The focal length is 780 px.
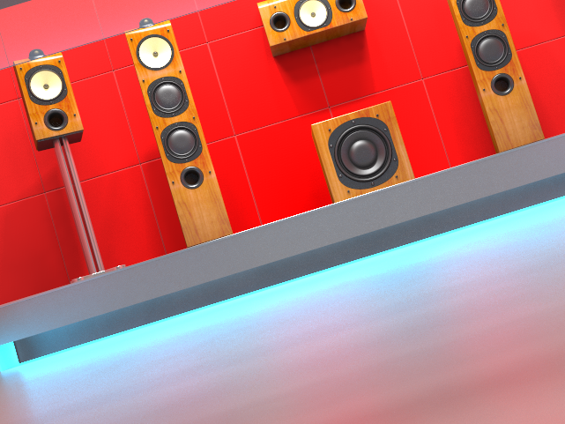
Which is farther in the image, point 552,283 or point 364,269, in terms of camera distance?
point 364,269

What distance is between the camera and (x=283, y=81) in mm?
3968

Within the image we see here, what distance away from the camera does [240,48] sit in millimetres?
3981

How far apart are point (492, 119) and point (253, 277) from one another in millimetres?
1257

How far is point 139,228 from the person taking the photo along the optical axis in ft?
13.1

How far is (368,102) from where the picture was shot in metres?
3.94

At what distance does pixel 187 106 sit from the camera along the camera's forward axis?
344 centimetres

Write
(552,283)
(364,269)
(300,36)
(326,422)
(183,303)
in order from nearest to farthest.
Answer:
(326,422), (552,283), (364,269), (183,303), (300,36)

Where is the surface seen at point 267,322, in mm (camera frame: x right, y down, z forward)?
(-34, 253, 1820)

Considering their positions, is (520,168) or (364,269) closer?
(364,269)

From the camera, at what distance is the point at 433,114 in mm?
3926

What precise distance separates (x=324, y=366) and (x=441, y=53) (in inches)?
126

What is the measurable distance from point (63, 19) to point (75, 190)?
2771mm

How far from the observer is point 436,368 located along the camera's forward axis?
79 centimetres

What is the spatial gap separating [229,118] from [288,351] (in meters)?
2.83

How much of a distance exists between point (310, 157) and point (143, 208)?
882 millimetres

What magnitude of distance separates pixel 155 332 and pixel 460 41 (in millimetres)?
1999

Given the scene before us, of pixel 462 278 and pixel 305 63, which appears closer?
pixel 462 278

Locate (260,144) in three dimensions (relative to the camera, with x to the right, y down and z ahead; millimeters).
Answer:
(-111, -345, 3964)

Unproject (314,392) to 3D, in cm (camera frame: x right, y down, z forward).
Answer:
(4, 20, 86)

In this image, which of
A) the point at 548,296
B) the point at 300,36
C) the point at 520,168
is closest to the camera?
the point at 548,296

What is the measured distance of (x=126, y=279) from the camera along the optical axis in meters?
3.18

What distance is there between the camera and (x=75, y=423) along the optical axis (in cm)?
119
